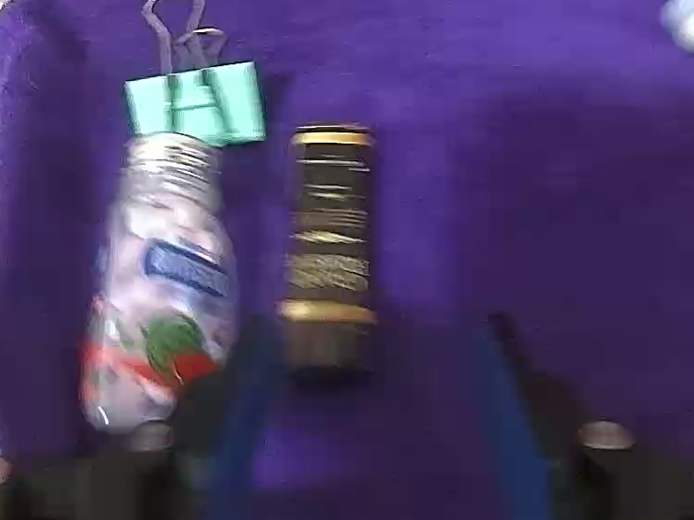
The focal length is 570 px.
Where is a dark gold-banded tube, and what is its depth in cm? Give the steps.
Pixel: (328, 248)
Edges: (287, 251), (372, 251)
Size in the image = 372 - 287 = 85 px
Actual size ≈ 2.4 cm
Depth = focal length × actual size / size in the image = 570 × 2.4 / 85 = 16.1 cm
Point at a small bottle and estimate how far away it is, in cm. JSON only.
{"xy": [165, 281], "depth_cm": 12.8}
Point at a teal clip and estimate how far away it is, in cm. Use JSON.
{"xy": [193, 106], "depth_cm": 17.4}
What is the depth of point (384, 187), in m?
0.178
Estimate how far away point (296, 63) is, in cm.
20.1
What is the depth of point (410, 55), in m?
0.205
